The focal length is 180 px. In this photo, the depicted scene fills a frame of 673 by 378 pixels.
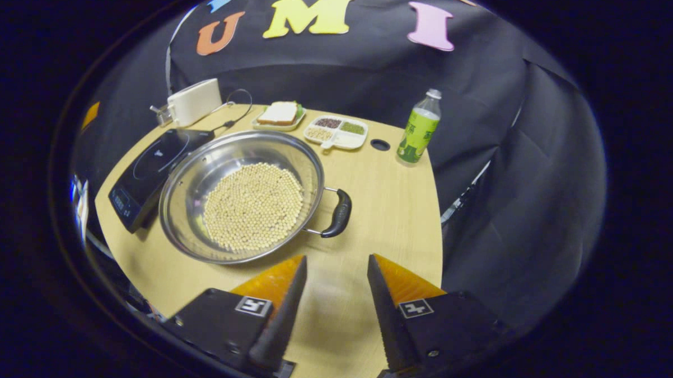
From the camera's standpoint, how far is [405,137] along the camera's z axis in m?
0.381

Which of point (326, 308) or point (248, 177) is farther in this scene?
point (248, 177)

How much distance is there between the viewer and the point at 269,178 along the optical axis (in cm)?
31.8

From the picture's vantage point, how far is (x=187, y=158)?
0.257 meters

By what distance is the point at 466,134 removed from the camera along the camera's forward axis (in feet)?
1.971

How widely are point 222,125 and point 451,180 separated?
105.2 centimetres

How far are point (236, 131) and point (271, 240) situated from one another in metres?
0.432

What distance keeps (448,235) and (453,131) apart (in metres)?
0.678

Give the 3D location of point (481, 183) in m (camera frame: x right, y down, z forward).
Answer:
(0.755, -0.035, 0.718)

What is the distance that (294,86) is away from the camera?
2.058ft

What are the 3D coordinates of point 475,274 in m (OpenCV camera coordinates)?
(0.581, 0.411, 0.503)

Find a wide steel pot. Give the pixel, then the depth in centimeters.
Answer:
[241, 201], 28.4 centimeters

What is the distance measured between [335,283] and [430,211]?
9.47 inches

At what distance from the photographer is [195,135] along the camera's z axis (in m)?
0.350

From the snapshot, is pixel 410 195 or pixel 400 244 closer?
pixel 400 244

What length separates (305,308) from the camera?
0.629 ft

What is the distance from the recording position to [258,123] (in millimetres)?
472

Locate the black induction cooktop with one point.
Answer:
[152, 171]

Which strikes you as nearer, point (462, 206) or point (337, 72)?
point (337, 72)
